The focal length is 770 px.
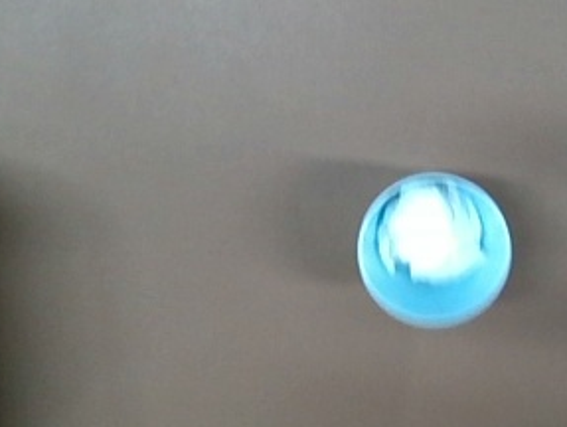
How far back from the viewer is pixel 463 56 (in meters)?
0.438

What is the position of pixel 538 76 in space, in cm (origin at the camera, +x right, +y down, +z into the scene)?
(14.8, -8.0, 43.4)

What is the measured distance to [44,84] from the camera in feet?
1.569

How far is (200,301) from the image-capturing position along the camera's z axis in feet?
1.612

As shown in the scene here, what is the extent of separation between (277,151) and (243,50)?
0.201 ft

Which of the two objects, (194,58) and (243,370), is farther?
(243,370)

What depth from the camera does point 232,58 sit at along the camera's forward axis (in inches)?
18.06

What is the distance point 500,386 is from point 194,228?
0.713 feet

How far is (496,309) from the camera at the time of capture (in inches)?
18.29

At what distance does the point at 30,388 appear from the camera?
520 mm

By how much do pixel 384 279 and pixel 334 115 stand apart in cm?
10.3

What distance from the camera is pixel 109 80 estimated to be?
0.472 meters

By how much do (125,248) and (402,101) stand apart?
19.3 centimetres

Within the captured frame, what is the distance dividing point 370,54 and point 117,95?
15.2 centimetres

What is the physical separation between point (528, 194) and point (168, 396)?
10.37 inches

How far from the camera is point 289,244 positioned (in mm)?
475

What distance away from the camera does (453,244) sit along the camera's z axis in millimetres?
428

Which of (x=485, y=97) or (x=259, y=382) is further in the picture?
(x=259, y=382)

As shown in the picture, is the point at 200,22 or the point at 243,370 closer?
the point at 200,22

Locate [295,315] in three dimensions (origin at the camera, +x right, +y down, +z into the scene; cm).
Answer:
(0.8, 6.4, 48.4)

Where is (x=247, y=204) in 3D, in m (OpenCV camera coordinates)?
(-0.020, -0.005, 0.475)
